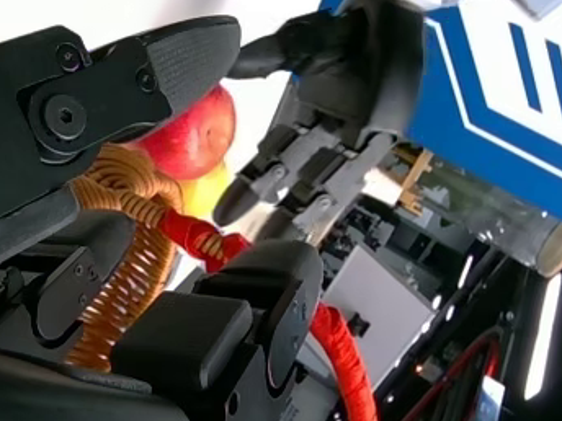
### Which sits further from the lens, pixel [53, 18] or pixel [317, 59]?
Pixel [317, 59].

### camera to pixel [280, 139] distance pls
43.7 centimetres.

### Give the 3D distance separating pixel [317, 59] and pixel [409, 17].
5.6 centimetres.

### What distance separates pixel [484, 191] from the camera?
181.4 centimetres.

